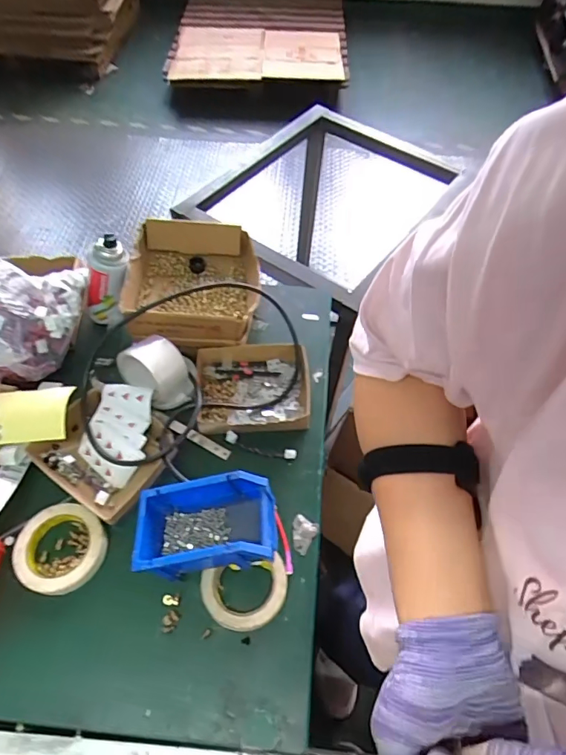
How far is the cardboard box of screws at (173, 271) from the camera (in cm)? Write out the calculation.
Edge pixels: (124, 284), (260, 284)
True size ≈ 23.0 cm
Size in pixels = 260 − 124 = 136 px
Focal length ≈ 460 px
Depth = focal length × true size / size in pixels = 460 × 23.0 / 136 = 77.8 cm
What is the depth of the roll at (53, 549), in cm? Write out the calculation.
Edge pixels: (11, 550), (107, 550)
True size ≈ 12.6 cm
Size in pixels = 107 − 11 = 96 px
Depth = focal length × true size / size in pixels = 460 × 12.6 / 96 = 60.4 cm
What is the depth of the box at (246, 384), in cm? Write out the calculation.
Edge pixels: (200, 387), (310, 387)
True size ≈ 17.5 cm
Size in pixels = 310 − 200 = 110 px
Depth = focal length × true size / size in pixels = 460 × 17.5 / 110 = 73.2 cm
